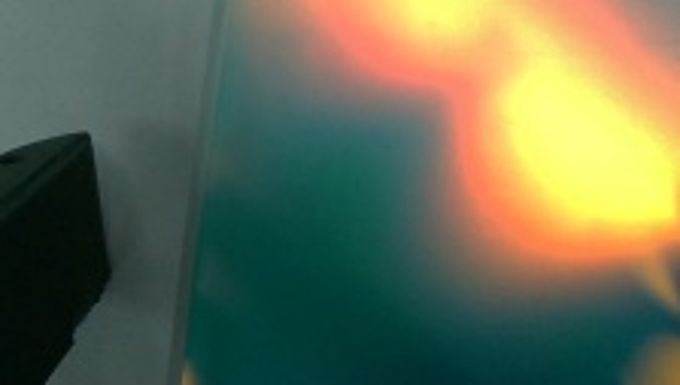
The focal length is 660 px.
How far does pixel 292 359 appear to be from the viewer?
3.40 inches

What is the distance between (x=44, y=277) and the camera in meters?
0.073

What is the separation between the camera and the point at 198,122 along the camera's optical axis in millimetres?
88

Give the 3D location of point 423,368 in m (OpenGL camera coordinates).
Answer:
(0.011, -0.022, -0.086)

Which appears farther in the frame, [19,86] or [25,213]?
[19,86]

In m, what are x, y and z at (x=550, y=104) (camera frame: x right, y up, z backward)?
(0.027, 0.011, -0.082)

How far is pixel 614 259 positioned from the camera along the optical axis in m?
0.083

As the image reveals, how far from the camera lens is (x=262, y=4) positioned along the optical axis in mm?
83

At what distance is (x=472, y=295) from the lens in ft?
0.278

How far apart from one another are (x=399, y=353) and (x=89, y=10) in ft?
0.213

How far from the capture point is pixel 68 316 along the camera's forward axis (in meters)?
0.078

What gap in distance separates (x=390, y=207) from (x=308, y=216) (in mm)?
10

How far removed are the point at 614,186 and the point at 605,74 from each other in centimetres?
1.4

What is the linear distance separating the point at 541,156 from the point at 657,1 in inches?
0.98

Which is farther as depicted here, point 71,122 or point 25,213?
point 71,122

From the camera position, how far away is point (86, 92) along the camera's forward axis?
0.096 m

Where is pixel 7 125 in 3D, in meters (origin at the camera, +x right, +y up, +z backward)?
(-0.048, 0.010, -0.097)

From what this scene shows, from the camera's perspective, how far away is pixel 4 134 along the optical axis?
0.097 meters

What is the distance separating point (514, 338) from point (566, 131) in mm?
27

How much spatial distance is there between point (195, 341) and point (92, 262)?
0.054 feet
